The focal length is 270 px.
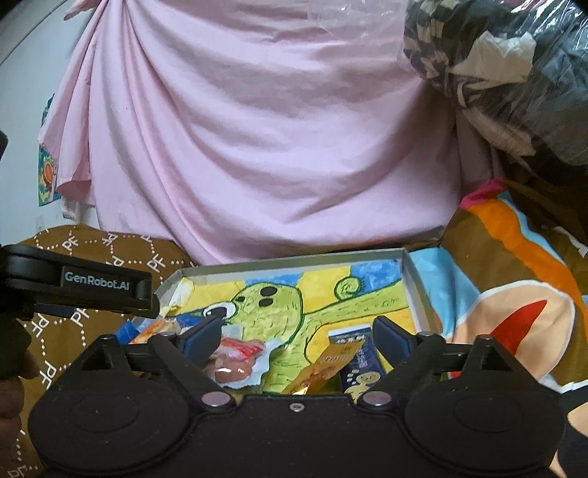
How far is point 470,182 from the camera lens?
409mm

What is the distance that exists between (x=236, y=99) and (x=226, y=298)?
354 mm

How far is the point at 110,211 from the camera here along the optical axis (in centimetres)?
45.9

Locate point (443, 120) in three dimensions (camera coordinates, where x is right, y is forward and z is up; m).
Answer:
(0.279, 0.427, 0.253)

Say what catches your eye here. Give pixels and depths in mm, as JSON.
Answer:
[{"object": "colourful blanket", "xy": [515, 294], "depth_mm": 197}, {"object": "dark blue carton", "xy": [358, 364], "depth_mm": 185}, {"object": "gold sachet", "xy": [323, 368], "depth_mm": 194}]

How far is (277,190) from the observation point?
442mm

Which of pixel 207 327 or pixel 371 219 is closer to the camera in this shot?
pixel 207 327

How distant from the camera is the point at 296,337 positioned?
0.934 ft

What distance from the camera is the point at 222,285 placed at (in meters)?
0.409

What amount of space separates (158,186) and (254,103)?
0.229 meters

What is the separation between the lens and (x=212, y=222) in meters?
0.442

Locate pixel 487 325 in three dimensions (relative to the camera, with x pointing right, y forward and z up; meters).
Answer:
(0.180, 0.209, -0.068)

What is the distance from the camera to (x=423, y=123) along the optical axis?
1.389 ft

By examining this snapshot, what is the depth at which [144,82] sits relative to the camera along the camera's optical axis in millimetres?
441

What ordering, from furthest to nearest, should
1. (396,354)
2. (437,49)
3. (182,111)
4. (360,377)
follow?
(182,111)
(437,49)
(360,377)
(396,354)

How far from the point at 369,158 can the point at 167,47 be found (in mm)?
490

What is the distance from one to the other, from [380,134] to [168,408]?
1.552 feet

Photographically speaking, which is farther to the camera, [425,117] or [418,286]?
[425,117]
